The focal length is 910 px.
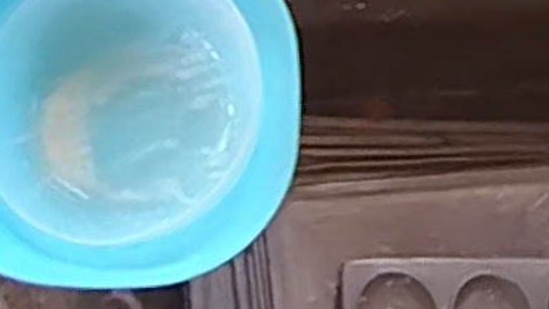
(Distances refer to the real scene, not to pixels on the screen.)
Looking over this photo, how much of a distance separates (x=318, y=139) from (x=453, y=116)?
14.1 centimetres

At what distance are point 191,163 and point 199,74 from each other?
6.1cm

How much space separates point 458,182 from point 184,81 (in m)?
0.293

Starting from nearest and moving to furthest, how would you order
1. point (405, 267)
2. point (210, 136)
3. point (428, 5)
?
point (210, 136) < point (428, 5) < point (405, 267)

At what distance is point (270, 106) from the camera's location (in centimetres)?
56.8

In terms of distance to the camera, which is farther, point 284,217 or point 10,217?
point 284,217

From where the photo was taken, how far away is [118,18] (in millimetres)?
603

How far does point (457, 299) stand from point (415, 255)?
0.155ft

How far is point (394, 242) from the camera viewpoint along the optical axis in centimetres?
76.4

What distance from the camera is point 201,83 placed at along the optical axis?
61.1 cm

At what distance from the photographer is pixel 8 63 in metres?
0.593

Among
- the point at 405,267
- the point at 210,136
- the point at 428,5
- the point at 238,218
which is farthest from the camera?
the point at 405,267

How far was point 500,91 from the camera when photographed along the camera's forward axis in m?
0.837

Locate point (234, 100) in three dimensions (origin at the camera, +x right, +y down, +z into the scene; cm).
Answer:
(-2.6, -3.6, 59.8)

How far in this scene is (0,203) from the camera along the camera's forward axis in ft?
1.869

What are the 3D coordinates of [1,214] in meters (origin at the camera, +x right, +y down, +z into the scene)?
(-0.170, 0.037, 0.565)

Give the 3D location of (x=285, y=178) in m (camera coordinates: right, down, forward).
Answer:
(0.007, 0.014, 0.544)

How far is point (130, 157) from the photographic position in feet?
2.007

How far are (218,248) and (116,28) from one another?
170 millimetres

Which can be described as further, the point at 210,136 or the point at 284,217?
the point at 284,217

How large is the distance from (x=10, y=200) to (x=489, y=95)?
1.507 feet

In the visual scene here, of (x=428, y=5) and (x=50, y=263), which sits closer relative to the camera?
(x=50, y=263)

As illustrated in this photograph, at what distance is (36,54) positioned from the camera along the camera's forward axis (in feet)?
1.969
